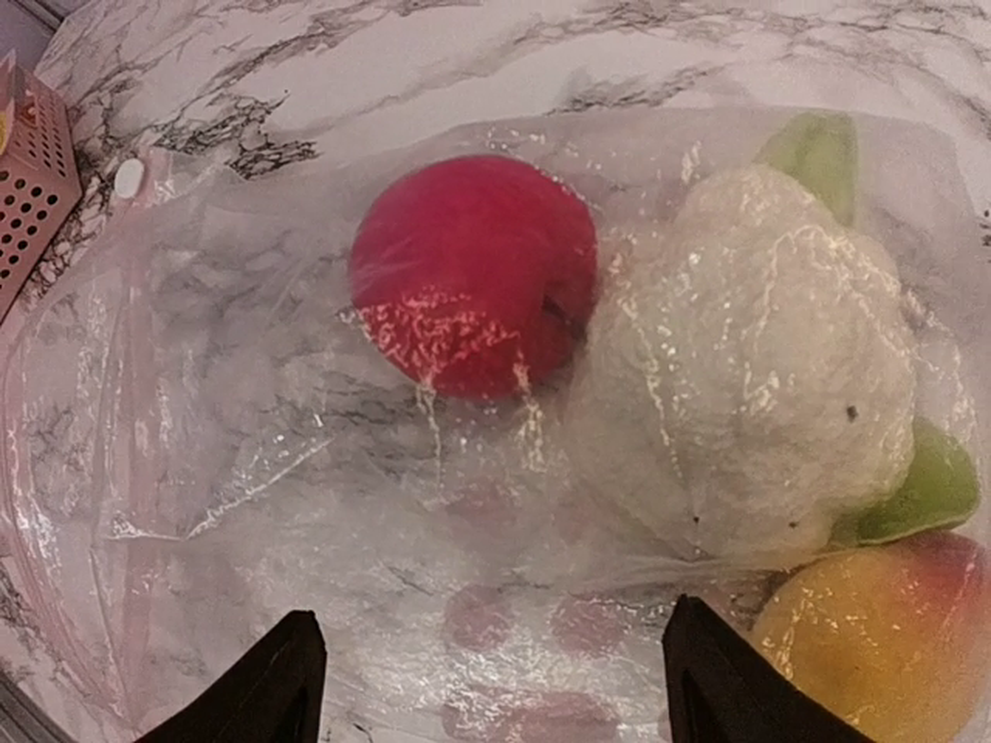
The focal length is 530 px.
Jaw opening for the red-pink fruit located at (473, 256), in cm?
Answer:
About 7.2 centimeters across.
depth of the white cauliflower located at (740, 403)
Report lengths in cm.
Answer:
It's about 11.4 centimeters away.
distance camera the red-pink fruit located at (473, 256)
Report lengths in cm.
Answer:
About 13.7 centimeters.
